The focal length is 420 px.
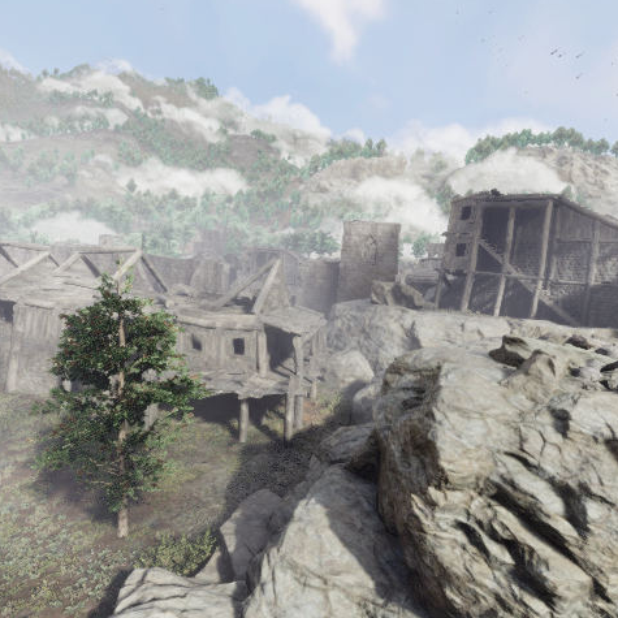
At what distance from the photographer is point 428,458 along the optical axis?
24.1 feet

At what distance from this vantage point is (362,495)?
9646mm

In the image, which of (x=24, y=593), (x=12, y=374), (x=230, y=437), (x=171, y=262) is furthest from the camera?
(x=171, y=262)

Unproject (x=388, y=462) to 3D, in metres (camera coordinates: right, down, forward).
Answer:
(1.68, 3.30, 8.77)

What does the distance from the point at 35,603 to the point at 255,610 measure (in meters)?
6.15

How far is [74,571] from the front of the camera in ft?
35.2

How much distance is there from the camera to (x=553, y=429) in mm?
6984

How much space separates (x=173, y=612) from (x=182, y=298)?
22851mm

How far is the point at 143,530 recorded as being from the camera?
12446 mm

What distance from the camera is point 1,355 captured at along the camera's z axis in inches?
987

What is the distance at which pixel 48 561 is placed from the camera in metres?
11.0

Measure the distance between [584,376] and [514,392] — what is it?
224 centimetres

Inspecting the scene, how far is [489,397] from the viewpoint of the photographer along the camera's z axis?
771 centimetres

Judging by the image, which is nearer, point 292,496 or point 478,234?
point 292,496

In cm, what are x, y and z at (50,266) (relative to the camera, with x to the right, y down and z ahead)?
(-1817, -291, 2892)

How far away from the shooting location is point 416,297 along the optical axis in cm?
3047

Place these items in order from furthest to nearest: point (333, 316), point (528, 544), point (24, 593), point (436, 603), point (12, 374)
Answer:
point (333, 316)
point (12, 374)
point (24, 593)
point (436, 603)
point (528, 544)

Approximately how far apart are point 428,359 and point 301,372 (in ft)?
37.9

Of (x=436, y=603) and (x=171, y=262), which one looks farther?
(x=171, y=262)

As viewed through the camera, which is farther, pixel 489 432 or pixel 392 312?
pixel 392 312

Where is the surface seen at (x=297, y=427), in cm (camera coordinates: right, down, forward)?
(-62, 616, 2114)

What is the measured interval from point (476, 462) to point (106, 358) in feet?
28.0

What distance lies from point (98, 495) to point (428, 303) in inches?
1015
